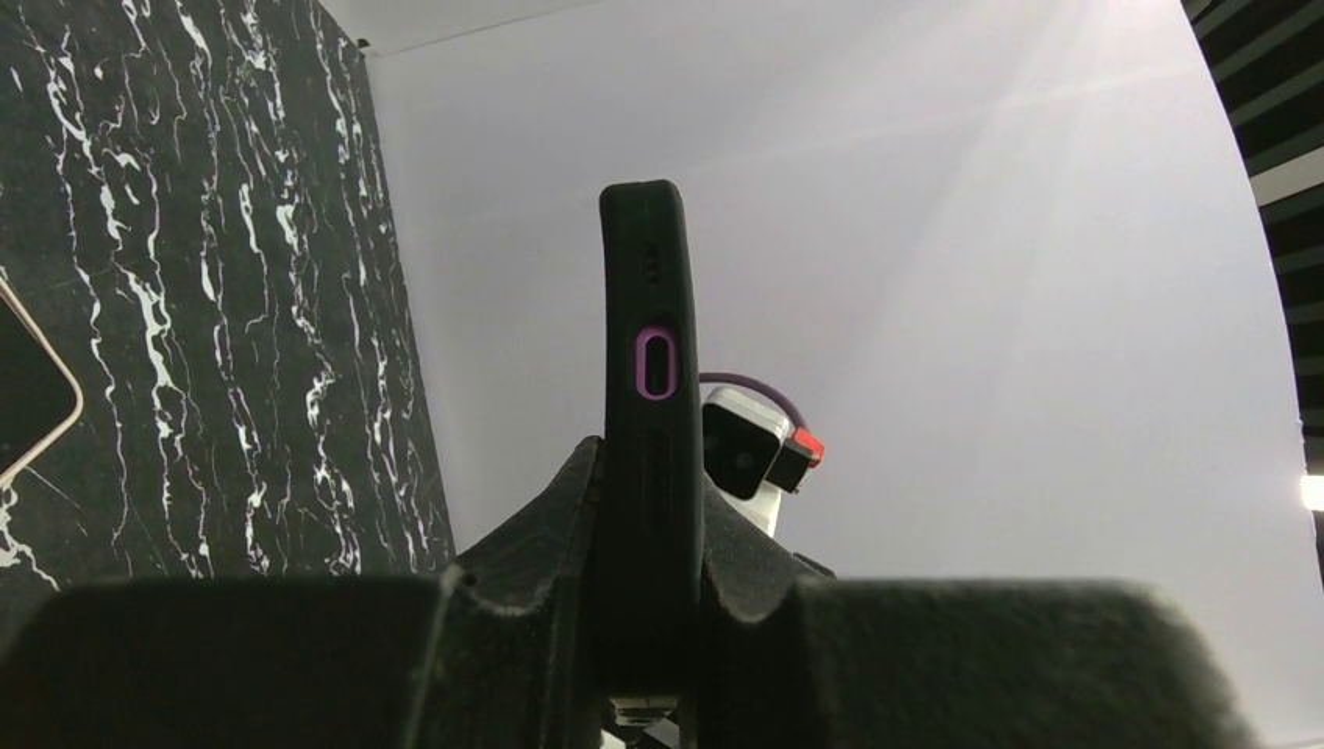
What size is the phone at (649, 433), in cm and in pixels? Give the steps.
True size ≈ 7.7 cm
Opposite edges: (644, 683), (655, 181)
Apparent size = √((655 − 644)² + (683 − 181)²) = 502 px
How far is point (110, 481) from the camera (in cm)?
31.4
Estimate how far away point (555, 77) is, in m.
0.824
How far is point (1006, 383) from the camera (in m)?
0.745
